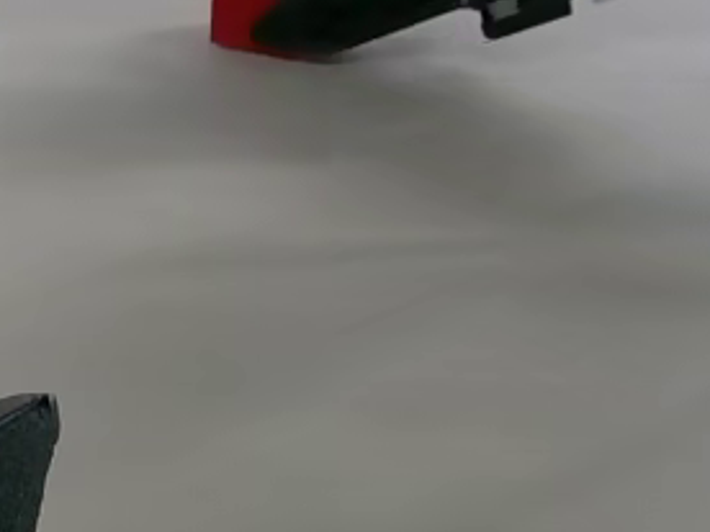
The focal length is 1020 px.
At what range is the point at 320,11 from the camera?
0.339m

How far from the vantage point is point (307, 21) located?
34.3 cm

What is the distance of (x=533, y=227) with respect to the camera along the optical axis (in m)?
0.275

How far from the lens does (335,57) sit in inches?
14.10
